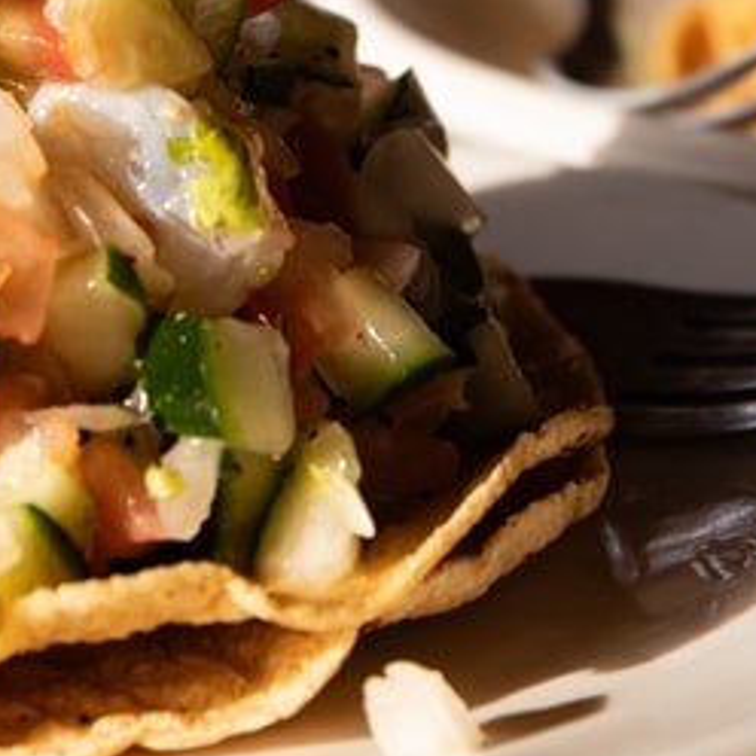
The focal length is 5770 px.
[request] Depth reading at the diced cucumber seen at (224,413)?
[reply] 588 millimeters
[request] what is distance of the surface at (102,318) to the camera
[reply] 593 millimeters
[request] Find the distance between the surface at (193,458) and the camera.
[reply] 587 millimeters
[request] Could you estimate how far the surface at (748,352) is from the camera?
[reply] 665 millimeters
[request] In the actual world, the diced cucumber seen at (224,413) is how far from the surface at (748,352)?
[reply] 100 millimeters
[request] Estimate the camera's range to the surface at (733,336).
[reply] 671 millimeters
